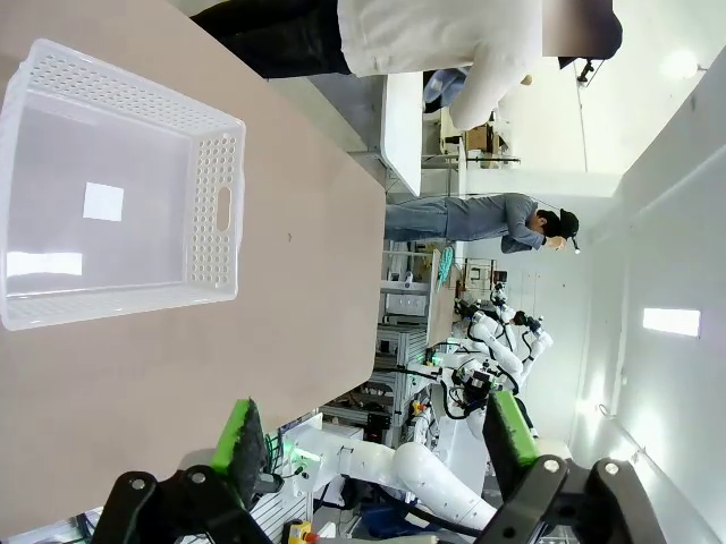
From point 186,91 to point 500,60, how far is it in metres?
0.645

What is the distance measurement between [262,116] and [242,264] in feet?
0.780

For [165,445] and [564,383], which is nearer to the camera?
[165,445]

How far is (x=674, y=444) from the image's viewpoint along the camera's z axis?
7.279 ft

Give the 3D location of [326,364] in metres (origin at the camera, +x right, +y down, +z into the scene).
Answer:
(-0.080, 0.191, 0.885)

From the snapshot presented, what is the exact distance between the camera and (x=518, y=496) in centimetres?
7.5

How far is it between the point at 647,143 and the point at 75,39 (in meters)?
4.454

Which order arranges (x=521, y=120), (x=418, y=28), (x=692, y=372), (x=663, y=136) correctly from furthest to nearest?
(x=521, y=120) > (x=663, y=136) > (x=692, y=372) > (x=418, y=28)

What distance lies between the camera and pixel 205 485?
84mm

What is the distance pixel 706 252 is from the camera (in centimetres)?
219.1

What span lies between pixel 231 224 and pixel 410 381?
236.7 cm

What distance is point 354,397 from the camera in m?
2.747

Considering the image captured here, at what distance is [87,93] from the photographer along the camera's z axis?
0.295 metres

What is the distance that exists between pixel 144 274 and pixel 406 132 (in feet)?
4.267

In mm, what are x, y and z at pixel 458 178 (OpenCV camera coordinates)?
(932, -957, 3840)

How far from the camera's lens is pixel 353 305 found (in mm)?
1024

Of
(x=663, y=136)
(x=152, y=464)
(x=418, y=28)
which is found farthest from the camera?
(x=663, y=136)

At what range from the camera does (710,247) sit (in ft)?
6.997

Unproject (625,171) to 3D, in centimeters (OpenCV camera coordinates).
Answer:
(282.3, -113.3, 369.0)

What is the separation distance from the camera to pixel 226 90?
51.3 cm

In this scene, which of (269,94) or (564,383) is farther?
(564,383)

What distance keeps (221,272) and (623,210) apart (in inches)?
178.94

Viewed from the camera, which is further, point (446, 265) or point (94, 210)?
point (446, 265)
